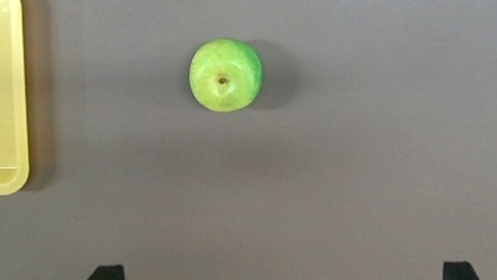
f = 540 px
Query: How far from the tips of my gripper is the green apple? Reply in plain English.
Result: Estimated at 429 millimetres.
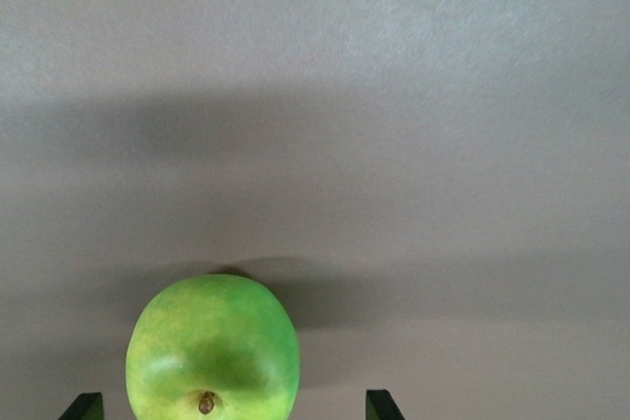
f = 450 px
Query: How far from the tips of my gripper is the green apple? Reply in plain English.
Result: Estimated at 24 millimetres.
